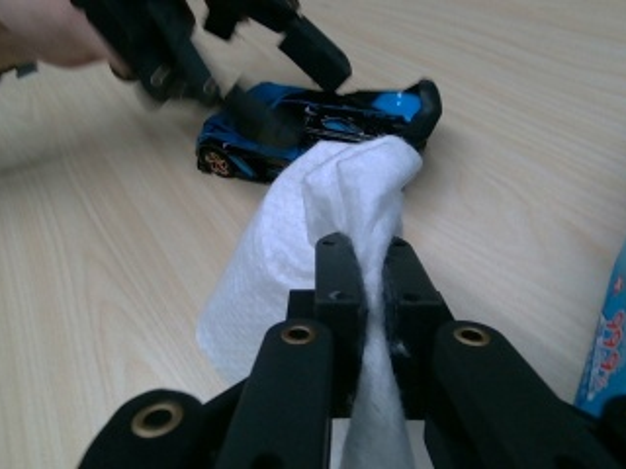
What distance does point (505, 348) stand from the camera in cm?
6.5

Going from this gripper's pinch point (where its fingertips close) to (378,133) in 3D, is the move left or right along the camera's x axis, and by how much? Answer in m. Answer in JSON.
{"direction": "right", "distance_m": 0.023}

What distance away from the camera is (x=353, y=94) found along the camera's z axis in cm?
23.4

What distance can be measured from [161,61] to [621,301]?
0.196 meters

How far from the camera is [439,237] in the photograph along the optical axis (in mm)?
196

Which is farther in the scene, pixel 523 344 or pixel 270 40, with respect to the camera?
pixel 270 40

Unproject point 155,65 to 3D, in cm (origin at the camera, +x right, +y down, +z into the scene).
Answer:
(-6.7, -7.2, 18.2)

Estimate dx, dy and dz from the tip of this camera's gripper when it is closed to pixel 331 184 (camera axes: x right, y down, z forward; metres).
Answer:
(-0.005, -0.020, 0.002)

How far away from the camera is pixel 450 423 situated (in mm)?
60

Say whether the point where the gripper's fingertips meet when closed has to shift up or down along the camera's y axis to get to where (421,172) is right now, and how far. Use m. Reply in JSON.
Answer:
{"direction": "up", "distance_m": 0.039}

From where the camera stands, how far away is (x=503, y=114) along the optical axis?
0.789ft

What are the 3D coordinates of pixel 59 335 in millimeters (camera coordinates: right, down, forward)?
(-125, 50, 210)

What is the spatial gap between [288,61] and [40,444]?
293 millimetres

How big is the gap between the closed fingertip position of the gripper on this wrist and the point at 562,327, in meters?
0.099

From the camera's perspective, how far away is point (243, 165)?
24.3cm

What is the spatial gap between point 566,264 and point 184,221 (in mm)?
192

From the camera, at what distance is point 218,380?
0.175 m

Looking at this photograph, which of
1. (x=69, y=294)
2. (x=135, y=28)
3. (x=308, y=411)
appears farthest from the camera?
(x=69, y=294)

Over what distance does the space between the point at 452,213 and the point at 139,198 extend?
0.187 metres

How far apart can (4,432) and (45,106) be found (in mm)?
310

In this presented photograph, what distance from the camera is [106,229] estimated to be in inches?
10.04

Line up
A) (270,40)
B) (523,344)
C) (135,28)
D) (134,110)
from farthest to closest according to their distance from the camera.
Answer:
(270,40)
(134,110)
(135,28)
(523,344)

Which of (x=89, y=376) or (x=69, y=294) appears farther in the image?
(x=69, y=294)

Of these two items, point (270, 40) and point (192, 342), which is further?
point (270, 40)

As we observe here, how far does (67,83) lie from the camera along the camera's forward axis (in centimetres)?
41.3

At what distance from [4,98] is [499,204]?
1.547 feet

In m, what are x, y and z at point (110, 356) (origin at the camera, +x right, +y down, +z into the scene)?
(-0.093, 0.056, 0.195)
